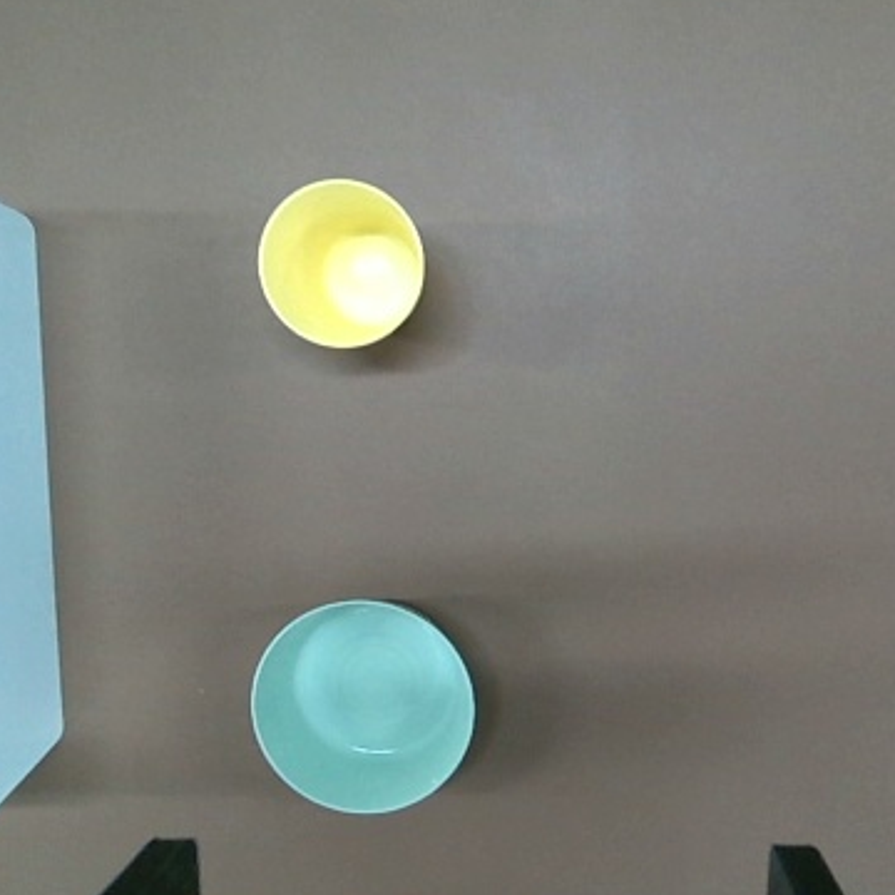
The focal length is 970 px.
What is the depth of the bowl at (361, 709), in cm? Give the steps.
Actual size ≈ 12.0 cm
Edges: (252, 707), (476, 707)
Size in the image = 476 - 252 = 224 px
Distance from the camera = focal length * actual size / size in the image = 970 * 12.0 / 224 = 52.0 cm
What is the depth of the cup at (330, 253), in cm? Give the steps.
Actual size ≈ 8.9 cm
Edges: (280, 203), (402, 325)
Size in the image = sqrt((402 - 280)^2 + (325 - 203)^2) = 173 px
Distance from the camera = focal length * actual size / size in the image = 970 * 8.9 / 173 = 49.9 cm
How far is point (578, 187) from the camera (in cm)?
51.3
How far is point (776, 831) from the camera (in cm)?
56.7
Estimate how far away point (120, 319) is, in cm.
51.7
